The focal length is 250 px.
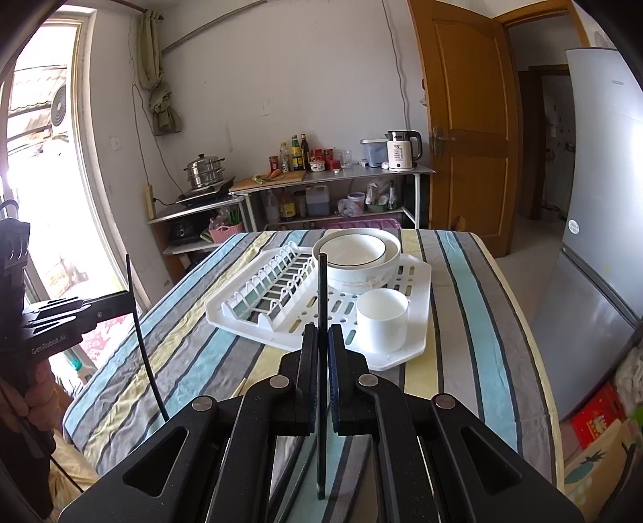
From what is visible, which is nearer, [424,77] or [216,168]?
[424,77]

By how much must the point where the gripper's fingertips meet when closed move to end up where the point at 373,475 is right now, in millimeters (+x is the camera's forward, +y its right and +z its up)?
(52, 53, -170)

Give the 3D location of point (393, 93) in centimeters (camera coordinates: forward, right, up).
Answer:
(137.0, 52.7, 125.5)

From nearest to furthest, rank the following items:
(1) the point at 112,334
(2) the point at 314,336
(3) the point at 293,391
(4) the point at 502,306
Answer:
(3) the point at 293,391
(2) the point at 314,336
(4) the point at 502,306
(1) the point at 112,334

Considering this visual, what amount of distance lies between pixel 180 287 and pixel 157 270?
1220mm

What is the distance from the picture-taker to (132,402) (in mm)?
262

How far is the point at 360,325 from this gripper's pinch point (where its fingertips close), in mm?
185

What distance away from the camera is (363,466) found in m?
0.192

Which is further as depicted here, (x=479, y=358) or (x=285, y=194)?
(x=285, y=194)

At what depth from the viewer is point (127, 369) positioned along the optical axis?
318 mm

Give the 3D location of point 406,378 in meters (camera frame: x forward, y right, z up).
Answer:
(0.279, 0.110, -0.137)

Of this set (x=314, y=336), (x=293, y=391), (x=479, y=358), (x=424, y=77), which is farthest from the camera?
(x=424, y=77)

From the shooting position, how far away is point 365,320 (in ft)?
0.952

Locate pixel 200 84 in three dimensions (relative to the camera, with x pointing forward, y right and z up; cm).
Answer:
(130.9, -89.5, 139.4)

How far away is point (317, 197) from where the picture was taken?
164.8 cm

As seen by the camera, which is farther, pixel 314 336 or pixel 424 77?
pixel 424 77

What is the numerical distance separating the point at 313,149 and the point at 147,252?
1.349m

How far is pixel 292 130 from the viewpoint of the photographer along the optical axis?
5.046 ft

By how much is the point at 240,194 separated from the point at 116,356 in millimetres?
1184

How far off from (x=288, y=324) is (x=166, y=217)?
1.422 metres

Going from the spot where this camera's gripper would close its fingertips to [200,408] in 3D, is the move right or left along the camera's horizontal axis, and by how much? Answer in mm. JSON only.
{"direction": "left", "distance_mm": 37}

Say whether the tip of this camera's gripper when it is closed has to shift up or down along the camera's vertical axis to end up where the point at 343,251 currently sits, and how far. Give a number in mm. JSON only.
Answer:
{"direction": "up", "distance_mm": 72}

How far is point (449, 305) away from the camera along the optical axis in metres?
0.376

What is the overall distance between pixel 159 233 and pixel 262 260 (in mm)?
1342

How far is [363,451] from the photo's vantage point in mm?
207

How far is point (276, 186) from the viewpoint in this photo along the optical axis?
1.305 metres

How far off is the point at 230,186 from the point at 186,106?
31.75 inches
